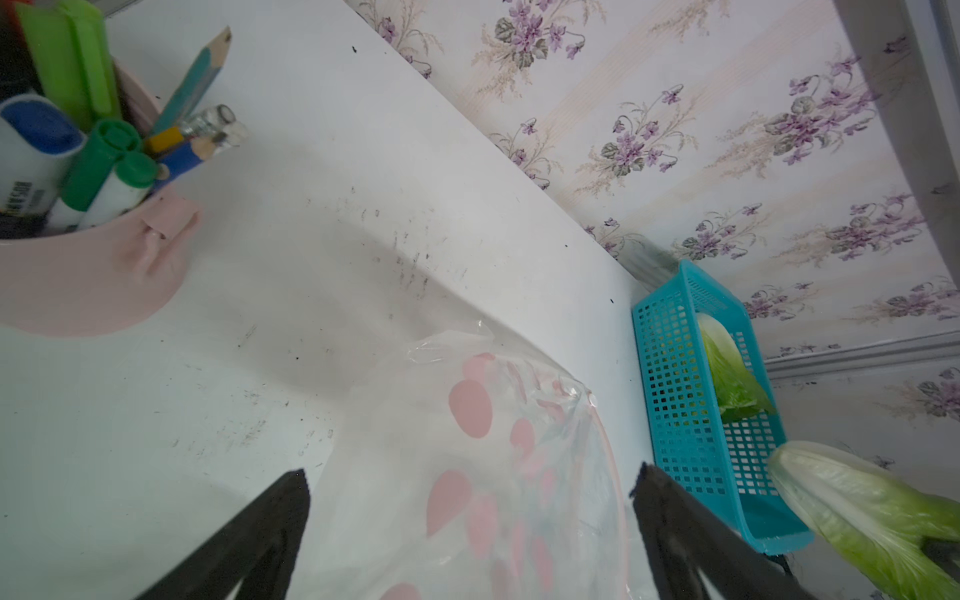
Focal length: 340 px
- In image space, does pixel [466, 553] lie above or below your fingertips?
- In the picture, pixel [466, 553] is below the fingertips.
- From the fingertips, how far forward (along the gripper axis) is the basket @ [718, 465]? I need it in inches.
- 8.2in in the pointing direction.
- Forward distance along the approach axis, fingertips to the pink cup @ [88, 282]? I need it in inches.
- Roughly 2.8in ahead of the tips.
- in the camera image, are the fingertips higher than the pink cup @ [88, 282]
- No.
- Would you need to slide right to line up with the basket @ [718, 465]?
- Yes
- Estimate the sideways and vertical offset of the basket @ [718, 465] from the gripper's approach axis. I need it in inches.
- Move 11.5in to the right and 10.3in down.
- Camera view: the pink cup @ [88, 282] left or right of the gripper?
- Looks like left.
